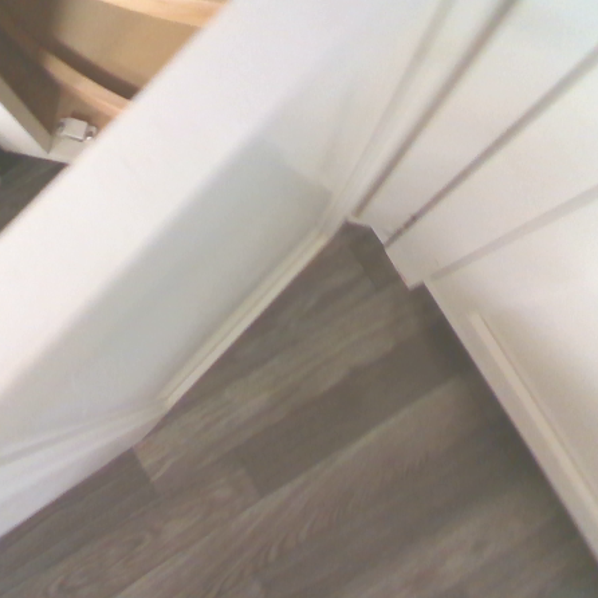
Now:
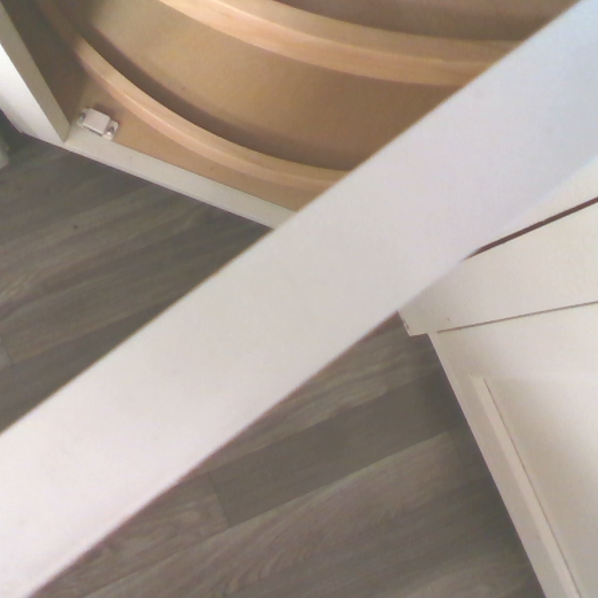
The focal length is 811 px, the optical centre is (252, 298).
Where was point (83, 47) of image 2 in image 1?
[50, 60]
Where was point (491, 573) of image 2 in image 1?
[521, 506]
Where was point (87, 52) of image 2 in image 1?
[54, 64]
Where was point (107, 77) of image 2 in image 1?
[77, 84]
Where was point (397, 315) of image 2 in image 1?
[392, 267]
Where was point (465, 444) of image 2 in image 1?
[478, 385]
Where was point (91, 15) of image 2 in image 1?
[53, 28]
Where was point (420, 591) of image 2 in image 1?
[455, 533]
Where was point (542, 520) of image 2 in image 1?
[557, 444]
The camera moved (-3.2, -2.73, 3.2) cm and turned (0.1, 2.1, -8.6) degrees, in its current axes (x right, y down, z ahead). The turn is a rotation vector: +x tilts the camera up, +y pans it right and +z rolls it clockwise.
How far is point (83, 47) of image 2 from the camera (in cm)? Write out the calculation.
Match in image 1: (50, 60)
Lens distortion: small
Corrected for the turn = (50, 60) rotated by (-0.1, -2.1, 8.6) degrees = (57, 29)
Disparity in x = 57 - 83 = -26 px
Pixels from centre = 57 - 252 = -195 px
Depth = (focal length · move right - pixels from centre · move ahead) / disparity = (811 · (-3.2) - (-195) · 3.2) / (-26) = (-2595.2 - (-624)) / (-26) = -1971.2 / (-26) = 75.8 cm
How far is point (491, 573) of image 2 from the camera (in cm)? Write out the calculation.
Match in image 1: (521, 506)
Lens distortion: small
Corrected for the turn = (521, 506) rotated by (-0.1, -2.1, 8.6) degrees = (455, 541)
Disparity in x = 455 - 491 = -36 px
Pixels from centre = 455 - 252 = 203 px
Depth = (focal length · move right - pixels from centre · move ahead) / disparity = (811 · (-3.2) - 203 · 3.2) / (-36) = (-2595.2 - 649.6) / (-36) = -3244.8 / (-36) = 90.1 cm
